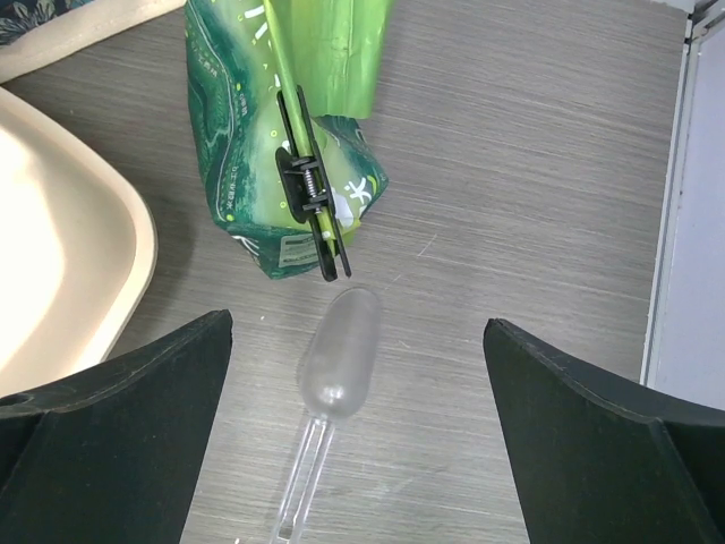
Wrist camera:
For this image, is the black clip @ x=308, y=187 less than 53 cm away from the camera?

yes

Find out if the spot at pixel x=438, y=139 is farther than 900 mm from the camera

no

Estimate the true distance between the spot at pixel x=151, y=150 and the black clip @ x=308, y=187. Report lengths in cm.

25.6

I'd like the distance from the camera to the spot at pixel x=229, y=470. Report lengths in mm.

385

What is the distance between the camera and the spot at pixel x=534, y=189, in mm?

437

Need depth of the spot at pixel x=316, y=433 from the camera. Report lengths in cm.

39.5

